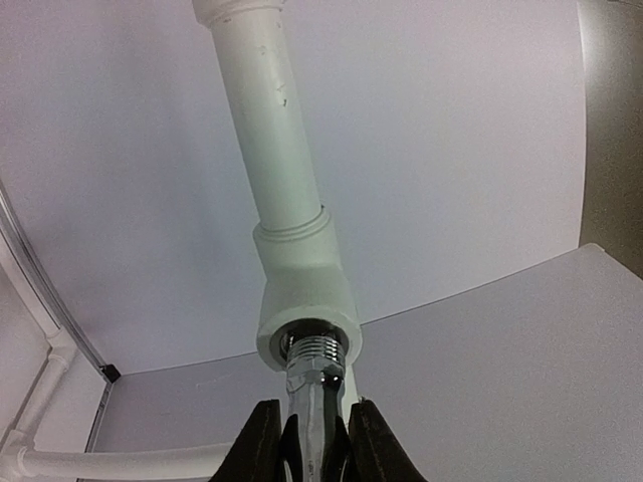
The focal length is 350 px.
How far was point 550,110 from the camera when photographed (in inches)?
17.01

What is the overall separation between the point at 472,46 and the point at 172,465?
573 mm

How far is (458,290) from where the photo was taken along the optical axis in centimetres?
55.4

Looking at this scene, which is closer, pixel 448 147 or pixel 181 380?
pixel 448 147

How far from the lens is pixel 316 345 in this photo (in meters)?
0.11

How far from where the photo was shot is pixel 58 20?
283 mm

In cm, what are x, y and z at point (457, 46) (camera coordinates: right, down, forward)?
(18.7, -25.5, 37.7)

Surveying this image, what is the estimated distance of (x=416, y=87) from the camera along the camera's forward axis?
1.301 feet

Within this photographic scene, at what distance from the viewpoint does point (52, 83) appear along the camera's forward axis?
1.041 ft

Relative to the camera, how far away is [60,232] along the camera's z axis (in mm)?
405

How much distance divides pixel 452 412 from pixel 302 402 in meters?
0.38

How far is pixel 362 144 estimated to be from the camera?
0.42 meters

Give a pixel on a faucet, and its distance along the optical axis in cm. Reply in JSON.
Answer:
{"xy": [313, 386], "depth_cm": 9.1}

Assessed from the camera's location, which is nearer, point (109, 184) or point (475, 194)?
point (109, 184)

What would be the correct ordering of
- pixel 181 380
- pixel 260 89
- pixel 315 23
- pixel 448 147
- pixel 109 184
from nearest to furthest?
pixel 260 89
pixel 315 23
pixel 109 184
pixel 448 147
pixel 181 380

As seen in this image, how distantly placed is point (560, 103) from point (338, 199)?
0.40 metres

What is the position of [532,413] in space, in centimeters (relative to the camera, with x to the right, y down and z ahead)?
(27.5, 21.6, 33.8)

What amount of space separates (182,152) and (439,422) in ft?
1.51
